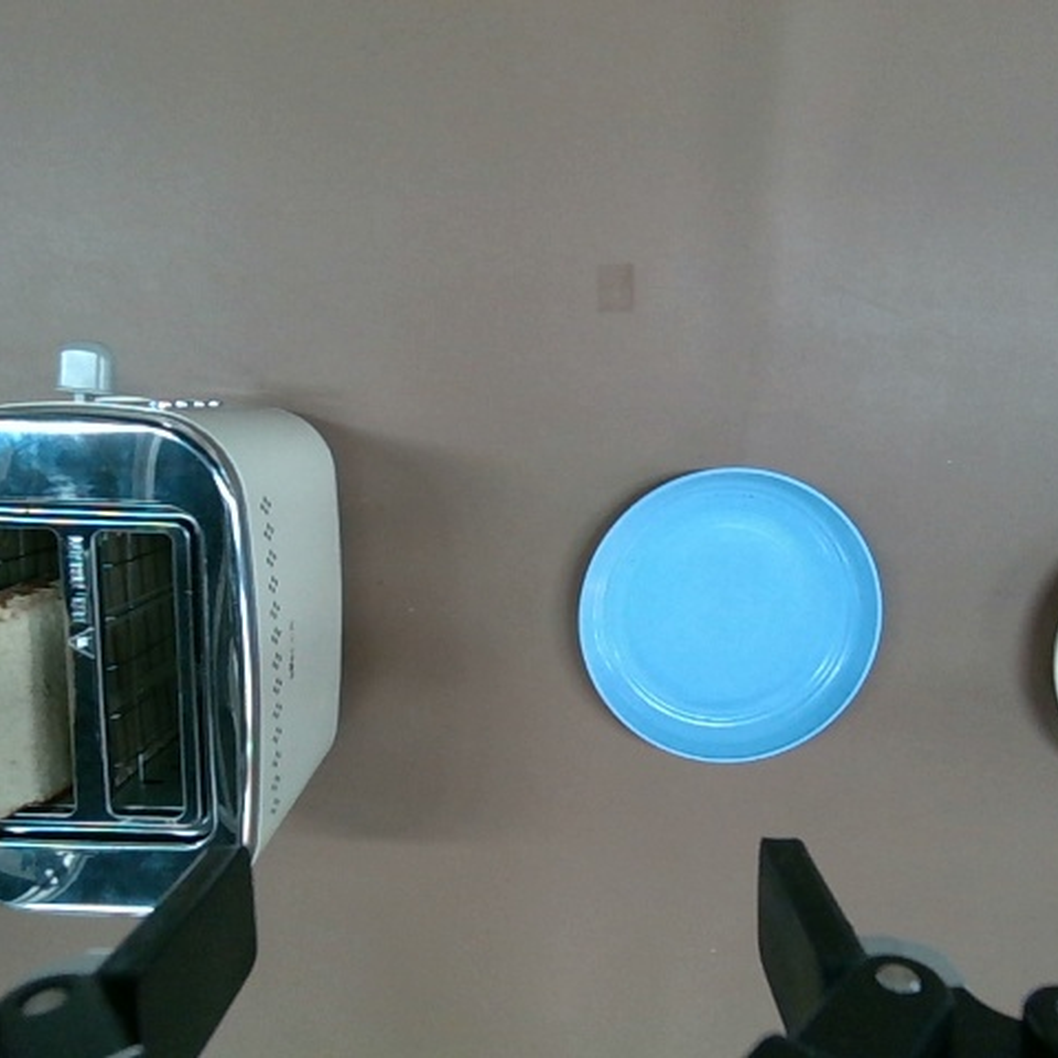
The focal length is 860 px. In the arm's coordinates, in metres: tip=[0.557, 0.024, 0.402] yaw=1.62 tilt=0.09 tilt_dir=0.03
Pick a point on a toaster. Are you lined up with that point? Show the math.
Toaster: pixel (179, 519)
Going straight down, the gripper lands at: (552, 523)
Error right in the picture ≈ -0.162 m
Error up in the picture ≈ 0.036 m
Picture right, in the arm's axes = (cos(yaw), sin(yaw)) = (cos(1.62), sin(1.62)) = (-0.049, 0.999)
Picture up, in the arm's axes = (-sin(yaw), cos(yaw)) = (-0.999, -0.049)
Move = error right × picture right + error up × picture up = -0.162 × (-0.049, 0.999) + 0.036 × (-0.999, -0.049) = (-0.028, -0.164) m
New position = tip + move = (0.557, 0.024) + (-0.028, -0.164) = (0.529, -0.140) m
Length of the move = √((-0.028)² + (-0.164)²) = 0.166 m
Lined up (within 0.02 m)? 0.166 ≥ 0.02, so no
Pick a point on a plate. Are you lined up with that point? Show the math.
Plate: pixel (728, 596)
Going straight down, the gripper lands at: (552, 523)
Error right in the picture ≈ 0.117 m
Error up in the picture ≈ -0.051 m
Picture right, in the arm's axes = (cos(yaw), sin(yaw)) = (cos(1.62), sin(1.62)) = (-0.049, 0.999)
Picture up, in the arm's axes = (-sin(yaw), cos(yaw)) = (-0.999, -0.049)
Move = error right × picture right + error up × picture up = 0.117 × (-0.049, 0.999) + (-0.051) × (-0.999, -0.049) = (0.045, 0.119) m
New position = tip + move = (0.557, 0.024) + (0.045, 0.119) = (0.602, 0.143) m
Length of the move = √(0.045² + 0.119²) = 0.127 m
Lined up (within 0.02 m)? 0.127 ≥ 0.02, so no
